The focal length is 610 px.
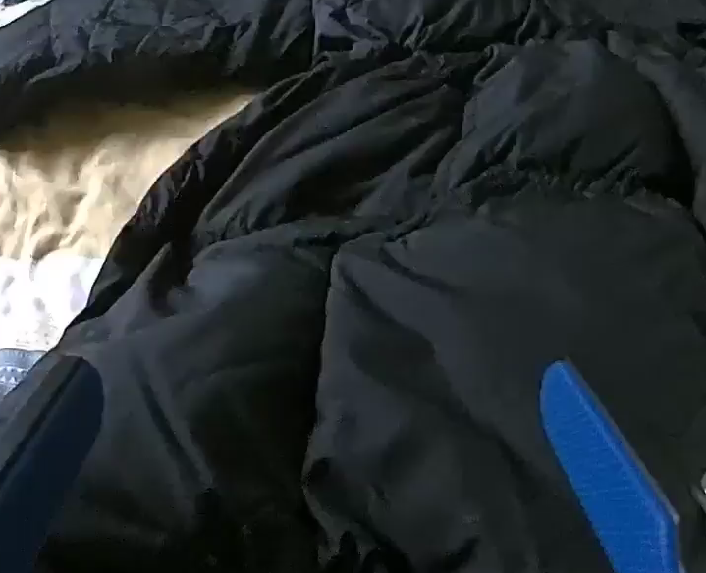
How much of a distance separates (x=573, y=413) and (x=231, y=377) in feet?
0.398

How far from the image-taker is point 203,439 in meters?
0.184

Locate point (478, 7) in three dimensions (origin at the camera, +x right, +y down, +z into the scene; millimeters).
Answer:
(87, -186, 369)

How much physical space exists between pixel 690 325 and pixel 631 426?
0.428 feet

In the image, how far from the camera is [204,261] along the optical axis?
0.893 feet

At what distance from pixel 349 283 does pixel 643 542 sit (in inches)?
6.68

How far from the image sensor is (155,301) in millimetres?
242

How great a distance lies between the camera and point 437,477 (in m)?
0.179

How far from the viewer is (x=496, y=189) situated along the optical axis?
25.3cm

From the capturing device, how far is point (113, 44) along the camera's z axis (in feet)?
1.305

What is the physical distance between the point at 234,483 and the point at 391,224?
13.1 cm

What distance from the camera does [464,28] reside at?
14.24 inches

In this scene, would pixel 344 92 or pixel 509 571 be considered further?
pixel 344 92

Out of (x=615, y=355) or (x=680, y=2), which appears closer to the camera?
(x=615, y=355)

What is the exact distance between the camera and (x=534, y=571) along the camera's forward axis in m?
0.161

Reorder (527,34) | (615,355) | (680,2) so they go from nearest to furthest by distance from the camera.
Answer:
(615,355), (527,34), (680,2)

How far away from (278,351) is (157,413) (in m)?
0.046

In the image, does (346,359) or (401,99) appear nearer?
(346,359)

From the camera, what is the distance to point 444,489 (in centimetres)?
17.7

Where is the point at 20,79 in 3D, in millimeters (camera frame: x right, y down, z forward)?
(-255, -150, 390)

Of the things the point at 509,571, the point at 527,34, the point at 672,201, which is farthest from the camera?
the point at 527,34

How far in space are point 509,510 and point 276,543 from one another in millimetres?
71

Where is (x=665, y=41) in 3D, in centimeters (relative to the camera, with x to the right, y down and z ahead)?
(21.2, -15.5, 34.0)
